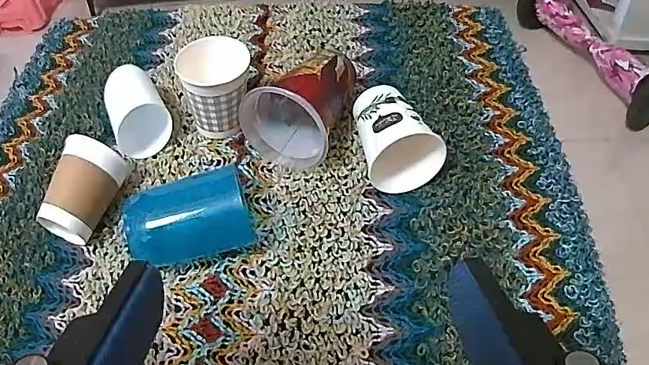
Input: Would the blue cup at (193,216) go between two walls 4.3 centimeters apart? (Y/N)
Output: N
